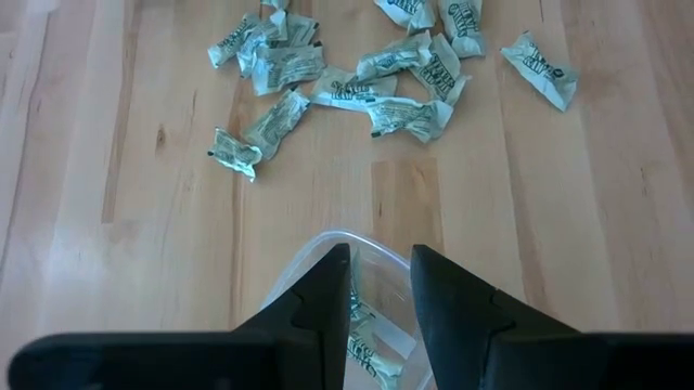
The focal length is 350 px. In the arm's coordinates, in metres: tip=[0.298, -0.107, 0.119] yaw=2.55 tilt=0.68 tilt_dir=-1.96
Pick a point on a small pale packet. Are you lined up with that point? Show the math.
Small pale packet: at (553, 79)
Going straight down, the gripper lands at: (396, 284)
Error right in the image ≈ 0.103 m
Error up in the image ≈ 0.121 m
Image right, in the arm's axes = (cos(yaw), sin(yaw)) = (cos(2.55), sin(2.55)) = (-0.830, 0.558)
Image up, in the arm's axes = (-sin(yaw), cos(yaw)) = (-0.558, -0.830)
Move = error right · image right + error up · image up = 0.103 · (-0.830, 0.558) + 0.121 · (-0.558, -0.830) = (-0.153, -0.043) m
Target = tip + move = (0.298, -0.107) + (-0.153, -0.043) = (0.145, -0.150) m
Distance to move = √((-0.153)² + (-0.043)²) = 0.159 m
Lined up (within 0.02 m)? 0.159 ≥ 0.02, so no
